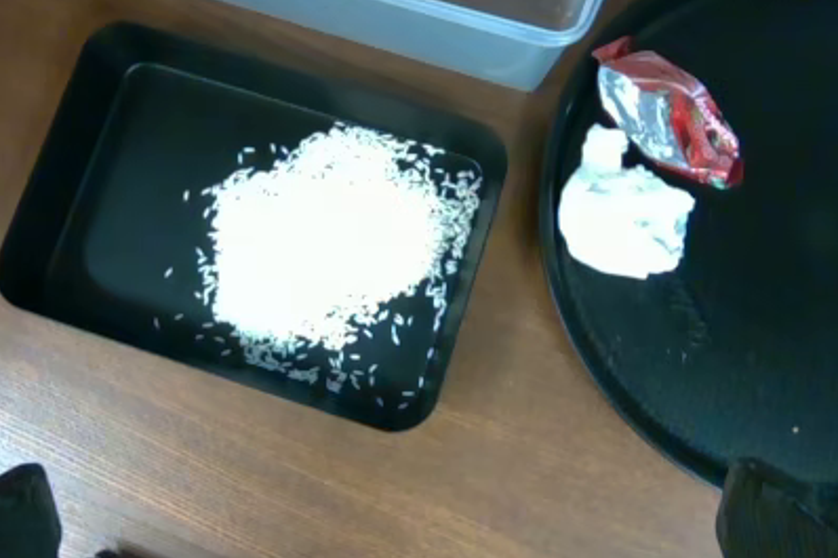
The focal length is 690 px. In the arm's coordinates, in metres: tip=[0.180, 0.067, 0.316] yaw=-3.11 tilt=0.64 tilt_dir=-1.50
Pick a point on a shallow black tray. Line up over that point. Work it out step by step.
Shallow black tray: at (173, 104)
Going straight down, the gripper lands at: (405, 406)
Error right in the picture ≈ -0.153 m
Error up in the picture ≈ 0.193 m
Picture right, in the arm's axes = (cos(yaw), sin(yaw)) = (cos(-3.11), sin(-3.11)) = (-1.000, -0.032)
Picture up, in the arm's axes = (-sin(yaw), cos(yaw)) = (0.032, -1.000)
Move = error right · picture right + error up · picture up = -0.153 · (-1.000, -0.032) + 0.193 · (0.032, -1.000) = (0.159, -0.188) m
New position = tip + move = (0.180, 0.067) + (0.159, -0.188) = (0.339, -0.121) m
Length of the move = √(0.159² + (-0.188)²) = 0.246 m
Lined up before the move (within 0.02 m)? 0.246 ≥ 0.02, so no
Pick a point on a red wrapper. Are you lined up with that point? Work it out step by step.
Red wrapper: at (660, 106)
Going straight down, the gripper lands at: (405, 406)
Error right in the picture ≈ 0.150 m
Error up in the picture ≈ 0.176 m
Picture right, in the arm's axes = (cos(yaw), sin(yaw)) = (cos(-3.11), sin(-3.11)) = (-1.000, -0.032)
Picture up, in the arm's axes = (-sin(yaw), cos(yaw)) = (0.032, -1.000)
Move = error right · picture right + error up · picture up = 0.150 · (-1.000, -0.032) + 0.176 · (0.032, -1.000) = (-0.144, -0.181) m
New position = tip + move = (0.180, 0.067) + (-0.144, -0.181) = (0.036, -0.114) m
Length of the move = √((-0.144)² + (-0.181)²) = 0.231 m
Lined up (within 0.02 m)? 0.231 ≥ 0.02, so no
